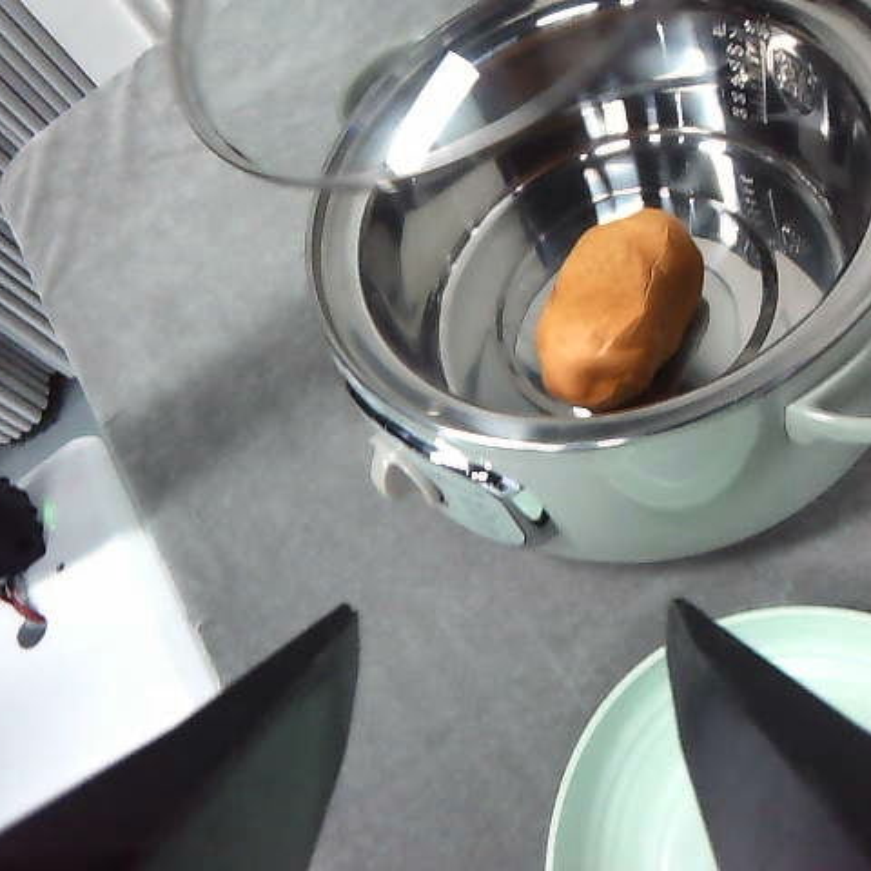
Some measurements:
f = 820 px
The potato @ [621, 309] has a depth from the camera of 32.4 cm.
To fit around the potato @ [621, 309], the fingers should spread 5.9 cm.
The longest visible dimension of the potato @ [621, 309] is 8.7 cm.
